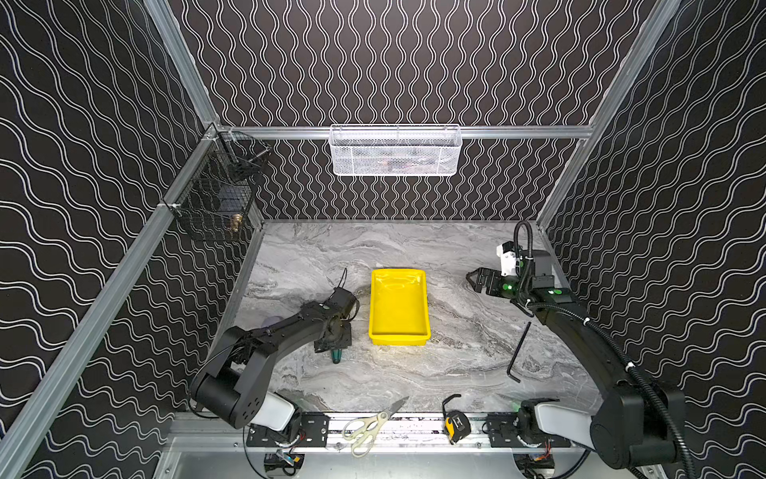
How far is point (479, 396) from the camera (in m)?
0.817
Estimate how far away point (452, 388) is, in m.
0.829
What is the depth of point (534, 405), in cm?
66.1
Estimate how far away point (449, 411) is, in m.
0.778
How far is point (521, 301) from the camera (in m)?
0.639
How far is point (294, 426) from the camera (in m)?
0.660
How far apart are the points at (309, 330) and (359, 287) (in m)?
0.444
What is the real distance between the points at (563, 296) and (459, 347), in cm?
38.8
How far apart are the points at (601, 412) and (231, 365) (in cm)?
58.8
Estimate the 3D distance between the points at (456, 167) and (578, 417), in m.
0.705
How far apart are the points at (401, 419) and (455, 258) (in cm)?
57.6
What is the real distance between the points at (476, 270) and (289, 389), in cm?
60.4
